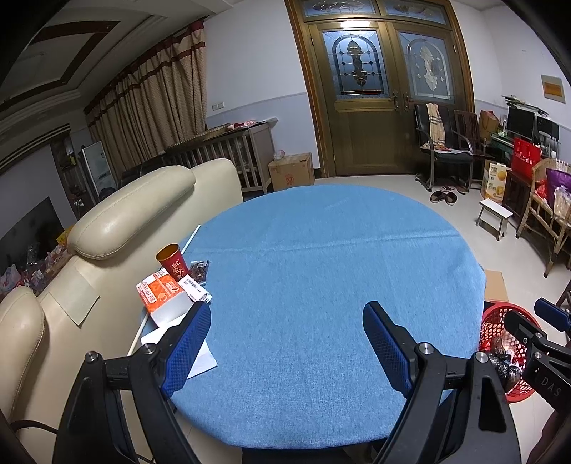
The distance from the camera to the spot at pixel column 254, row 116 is 2.45 meters.
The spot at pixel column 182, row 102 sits 2.39 meters from the camera.
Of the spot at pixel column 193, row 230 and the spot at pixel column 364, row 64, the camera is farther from the spot at pixel column 364, row 64.
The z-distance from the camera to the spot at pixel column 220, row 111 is 2.47 meters.
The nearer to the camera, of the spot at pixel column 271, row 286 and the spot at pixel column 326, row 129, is the spot at pixel column 271, row 286.
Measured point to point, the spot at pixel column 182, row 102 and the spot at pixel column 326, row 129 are 2.06 meters apart.
